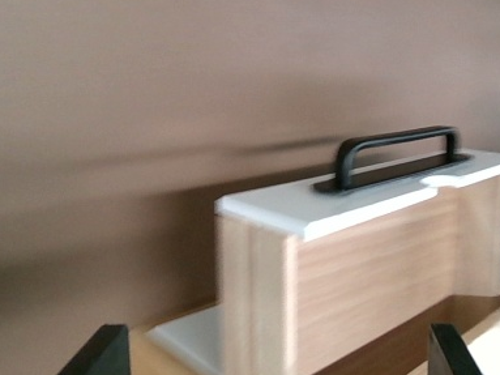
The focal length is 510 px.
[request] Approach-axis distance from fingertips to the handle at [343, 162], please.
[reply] 0.221 meters along the approach axis.
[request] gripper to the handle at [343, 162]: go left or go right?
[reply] Looks like right.
